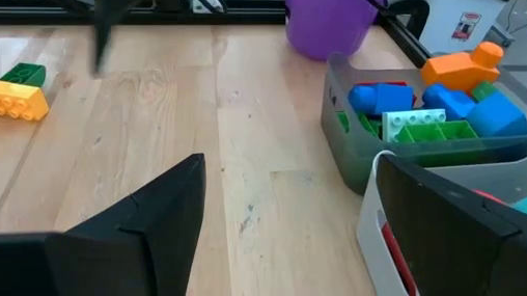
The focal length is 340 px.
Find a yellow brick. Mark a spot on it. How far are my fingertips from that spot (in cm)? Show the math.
Where the fingertips would meet: pixel (294, 168), depth ≈ 10.9 cm
Yellow brick: pixel (15, 100), depth ≈ 33.8 cm
Forward = object depth − fingertip depth = 33.8 − 10.9 = 22.9 cm
Right of the fingertips ≈ -26.0 cm
Down from the fingertips ≈ -3.0 cm
Total distance = √(forward² + right² + down²) = √(22.9² + (-26.0)² + (-3.0)²) = 34.8 cm
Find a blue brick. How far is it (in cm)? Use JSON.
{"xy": [496, 118], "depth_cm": 28.6}
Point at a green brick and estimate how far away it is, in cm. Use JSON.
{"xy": [26, 74], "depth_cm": 38.3}
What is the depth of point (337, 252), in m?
0.271
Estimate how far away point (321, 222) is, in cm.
29.2
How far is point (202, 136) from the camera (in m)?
0.359
